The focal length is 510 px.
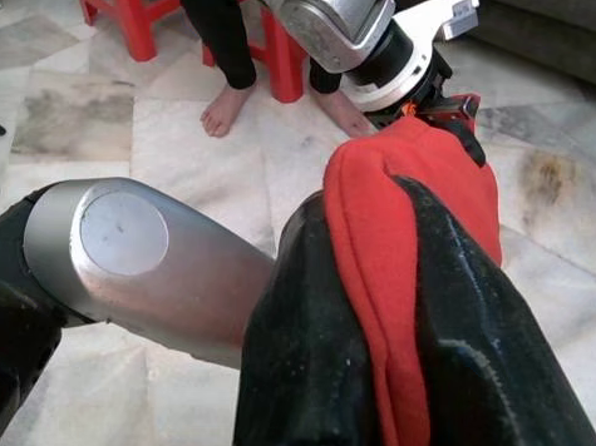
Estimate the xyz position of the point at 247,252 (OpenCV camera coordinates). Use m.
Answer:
(-0.036, 0.021, 0.365)

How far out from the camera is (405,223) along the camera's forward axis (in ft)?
0.218

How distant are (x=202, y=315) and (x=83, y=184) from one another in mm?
112

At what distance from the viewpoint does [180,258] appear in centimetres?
32.4

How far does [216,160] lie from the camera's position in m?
1.149

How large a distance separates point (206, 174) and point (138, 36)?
0.492m

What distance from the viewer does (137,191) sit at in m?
0.322

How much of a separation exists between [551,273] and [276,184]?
57.2cm

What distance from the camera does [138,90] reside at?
1312 mm

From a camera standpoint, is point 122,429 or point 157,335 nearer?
point 157,335

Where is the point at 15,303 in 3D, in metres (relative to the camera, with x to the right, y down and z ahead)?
(-0.158, 0.045, 0.288)

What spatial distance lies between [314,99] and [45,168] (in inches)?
25.47

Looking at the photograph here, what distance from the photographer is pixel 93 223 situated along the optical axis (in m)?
0.307

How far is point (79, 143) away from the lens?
1217 mm

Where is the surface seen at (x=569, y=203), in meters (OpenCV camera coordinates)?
(0.550, -0.039, 1.014)

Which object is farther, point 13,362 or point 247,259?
point 247,259

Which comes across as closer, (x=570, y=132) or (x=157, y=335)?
(x=157, y=335)

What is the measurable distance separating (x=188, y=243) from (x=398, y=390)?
0.283m

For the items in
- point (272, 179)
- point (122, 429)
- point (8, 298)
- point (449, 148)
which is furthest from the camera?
point (272, 179)

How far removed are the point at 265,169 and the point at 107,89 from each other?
0.523 metres

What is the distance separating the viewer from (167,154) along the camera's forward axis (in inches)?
46.09

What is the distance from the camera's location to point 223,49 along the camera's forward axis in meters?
1.098

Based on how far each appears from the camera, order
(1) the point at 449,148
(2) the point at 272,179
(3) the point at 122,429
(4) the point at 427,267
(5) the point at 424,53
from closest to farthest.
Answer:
1. (4) the point at 427,267
2. (1) the point at 449,148
3. (5) the point at 424,53
4. (3) the point at 122,429
5. (2) the point at 272,179
